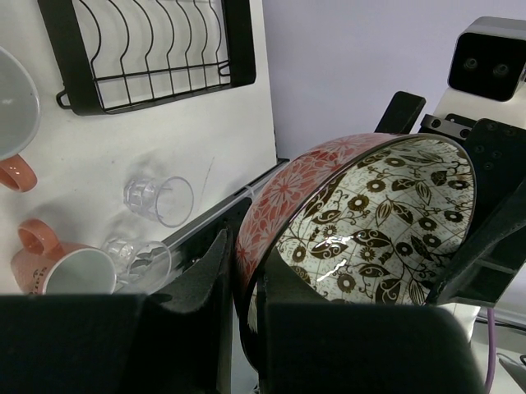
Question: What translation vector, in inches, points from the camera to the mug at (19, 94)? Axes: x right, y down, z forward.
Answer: (-6.8, -2.9, 8.9)

